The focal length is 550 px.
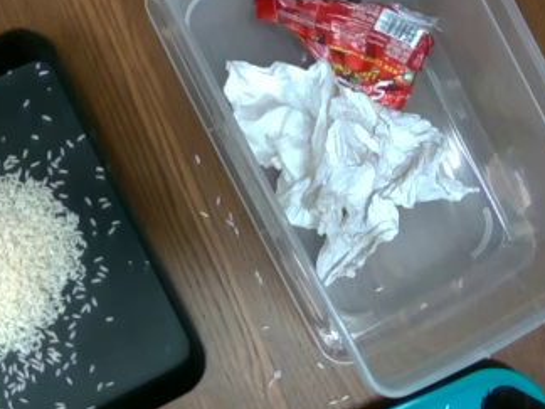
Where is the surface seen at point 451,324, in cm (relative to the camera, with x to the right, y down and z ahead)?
(13.2, 8.9, 41.7)

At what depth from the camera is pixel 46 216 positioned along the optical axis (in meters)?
0.383

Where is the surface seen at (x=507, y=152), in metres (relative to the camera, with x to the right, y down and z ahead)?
(0.174, -0.039, 0.426)

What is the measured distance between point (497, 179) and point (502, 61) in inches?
3.96

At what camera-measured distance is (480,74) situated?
0.411 meters

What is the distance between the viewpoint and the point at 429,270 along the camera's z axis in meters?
0.436

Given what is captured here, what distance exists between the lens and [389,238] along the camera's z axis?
0.411 metres

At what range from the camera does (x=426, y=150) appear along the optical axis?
1.360 ft

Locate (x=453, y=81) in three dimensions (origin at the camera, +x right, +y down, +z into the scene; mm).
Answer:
(138, -94, 436)

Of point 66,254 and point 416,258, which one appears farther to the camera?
point 416,258

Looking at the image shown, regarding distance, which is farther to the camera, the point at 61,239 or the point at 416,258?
the point at 416,258

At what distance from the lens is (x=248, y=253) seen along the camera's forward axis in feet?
1.350

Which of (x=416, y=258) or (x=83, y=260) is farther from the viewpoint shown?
(x=416, y=258)

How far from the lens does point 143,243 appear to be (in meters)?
0.394

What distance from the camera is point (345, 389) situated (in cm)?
42.1

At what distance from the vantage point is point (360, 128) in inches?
15.33

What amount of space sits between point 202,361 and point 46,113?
0.215 meters

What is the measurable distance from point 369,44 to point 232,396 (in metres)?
0.273

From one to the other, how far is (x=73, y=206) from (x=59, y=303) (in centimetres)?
7.1

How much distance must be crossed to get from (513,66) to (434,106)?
0.259 ft

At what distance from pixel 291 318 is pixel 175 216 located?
117 millimetres
